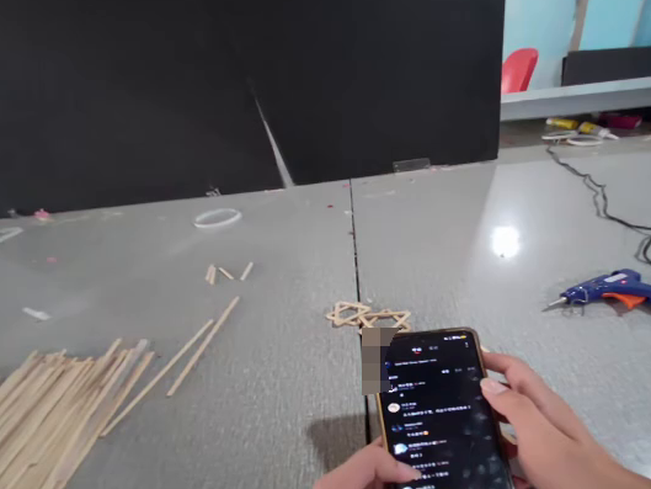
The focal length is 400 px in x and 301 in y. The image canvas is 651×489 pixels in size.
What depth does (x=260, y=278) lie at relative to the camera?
1.973 feet

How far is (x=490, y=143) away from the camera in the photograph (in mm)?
866

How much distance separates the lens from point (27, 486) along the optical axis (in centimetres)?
34.6

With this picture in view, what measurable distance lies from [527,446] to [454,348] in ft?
0.301

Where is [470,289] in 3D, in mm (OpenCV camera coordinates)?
(180, 73, 474)

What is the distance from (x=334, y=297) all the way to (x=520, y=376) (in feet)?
1.023

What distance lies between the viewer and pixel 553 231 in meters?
0.567

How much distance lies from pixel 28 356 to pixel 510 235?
0.662m

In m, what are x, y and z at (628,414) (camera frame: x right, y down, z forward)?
(0.250, 0.186, 0.263)

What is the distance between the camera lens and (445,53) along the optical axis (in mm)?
774

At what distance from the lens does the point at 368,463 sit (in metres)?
0.199

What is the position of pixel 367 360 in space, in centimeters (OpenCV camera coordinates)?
(2.9, 11.2, 27.6)

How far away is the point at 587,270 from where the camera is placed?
457mm

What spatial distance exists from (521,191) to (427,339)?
577mm

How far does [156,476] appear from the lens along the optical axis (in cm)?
32.9

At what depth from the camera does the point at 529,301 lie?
0.426 m

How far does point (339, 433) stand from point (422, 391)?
0.127 meters
